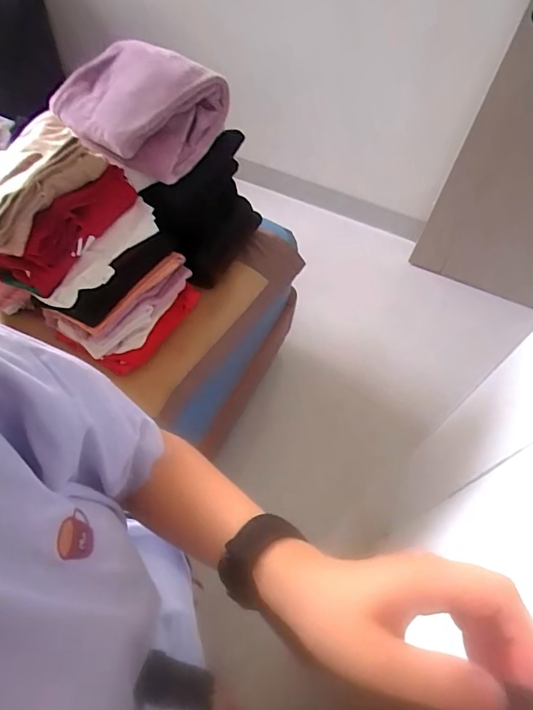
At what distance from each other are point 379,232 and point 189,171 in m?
1.263

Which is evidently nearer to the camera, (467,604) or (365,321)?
(467,604)

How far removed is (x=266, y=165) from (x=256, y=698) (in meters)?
1.749

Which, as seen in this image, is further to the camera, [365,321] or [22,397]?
[365,321]

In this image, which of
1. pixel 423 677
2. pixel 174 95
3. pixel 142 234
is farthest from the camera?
pixel 142 234

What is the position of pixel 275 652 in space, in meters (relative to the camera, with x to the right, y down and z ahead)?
(0.015, 0.472, 0.706)

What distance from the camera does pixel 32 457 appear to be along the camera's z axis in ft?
0.783

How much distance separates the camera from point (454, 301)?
5.640ft

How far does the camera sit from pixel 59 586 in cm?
22.6

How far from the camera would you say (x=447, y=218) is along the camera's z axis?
5.562 ft

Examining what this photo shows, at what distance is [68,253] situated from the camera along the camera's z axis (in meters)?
0.687

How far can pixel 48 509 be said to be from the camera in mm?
235

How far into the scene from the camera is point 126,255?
0.783m

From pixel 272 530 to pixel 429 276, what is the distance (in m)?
1.676

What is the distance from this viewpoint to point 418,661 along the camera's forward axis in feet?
0.645

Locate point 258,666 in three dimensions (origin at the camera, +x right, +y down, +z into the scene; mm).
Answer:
(-13, 492, 703)

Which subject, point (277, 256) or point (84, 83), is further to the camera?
point (277, 256)

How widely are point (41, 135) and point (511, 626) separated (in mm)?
1097

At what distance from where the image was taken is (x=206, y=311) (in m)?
1.007

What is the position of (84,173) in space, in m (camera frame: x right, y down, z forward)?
(-0.283, -0.283, 0.696)

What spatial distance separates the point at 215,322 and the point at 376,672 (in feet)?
2.816

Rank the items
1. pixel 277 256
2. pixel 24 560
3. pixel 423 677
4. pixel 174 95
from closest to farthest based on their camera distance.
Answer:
pixel 423 677
pixel 24 560
pixel 174 95
pixel 277 256

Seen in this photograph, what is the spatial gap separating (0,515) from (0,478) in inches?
0.68
